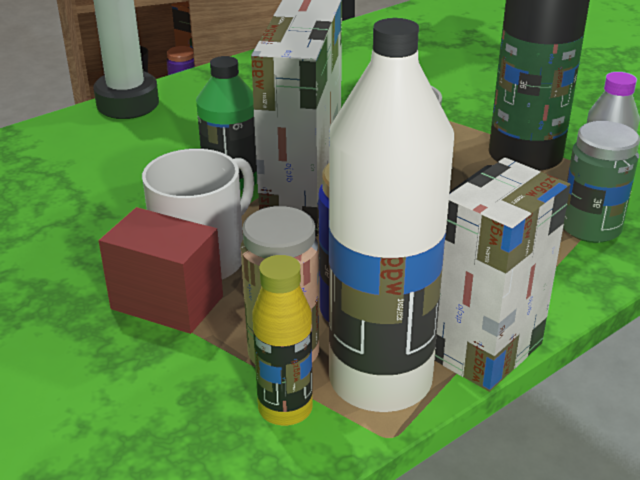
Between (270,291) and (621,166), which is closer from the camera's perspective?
(270,291)

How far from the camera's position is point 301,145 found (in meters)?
0.89

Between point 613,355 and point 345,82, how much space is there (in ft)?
3.41

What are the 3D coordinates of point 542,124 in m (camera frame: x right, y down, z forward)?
(0.248, -0.129, 1.019)

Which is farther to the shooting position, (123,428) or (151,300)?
(151,300)

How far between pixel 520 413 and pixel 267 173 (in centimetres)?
110.1

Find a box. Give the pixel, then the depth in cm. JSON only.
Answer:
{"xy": [498, 270], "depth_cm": 69.3}

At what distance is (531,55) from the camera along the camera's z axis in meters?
0.98

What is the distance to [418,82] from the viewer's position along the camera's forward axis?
23.98 inches

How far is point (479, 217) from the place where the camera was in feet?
2.24

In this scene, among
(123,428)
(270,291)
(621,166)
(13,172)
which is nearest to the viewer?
(270,291)

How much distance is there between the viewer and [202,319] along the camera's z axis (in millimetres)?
837

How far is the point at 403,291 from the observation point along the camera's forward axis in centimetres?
67.3

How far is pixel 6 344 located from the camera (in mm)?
814

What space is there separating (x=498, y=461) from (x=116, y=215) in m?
1.03

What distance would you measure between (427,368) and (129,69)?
60.9 centimetres

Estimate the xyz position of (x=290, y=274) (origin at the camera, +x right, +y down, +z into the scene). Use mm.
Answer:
(-21, 25, 661)

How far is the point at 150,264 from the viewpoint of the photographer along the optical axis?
795 mm
